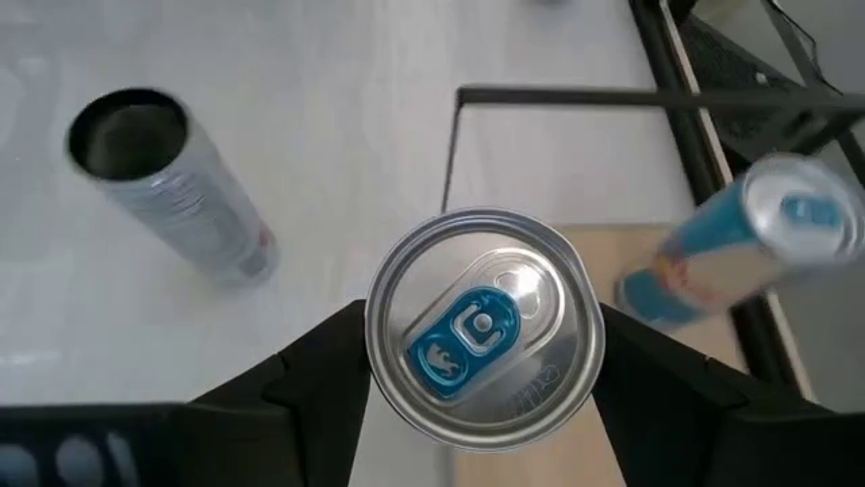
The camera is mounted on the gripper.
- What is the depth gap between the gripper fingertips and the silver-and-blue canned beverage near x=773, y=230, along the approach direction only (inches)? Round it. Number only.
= 3
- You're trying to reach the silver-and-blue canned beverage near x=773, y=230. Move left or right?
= right
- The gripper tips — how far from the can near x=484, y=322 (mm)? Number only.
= 20
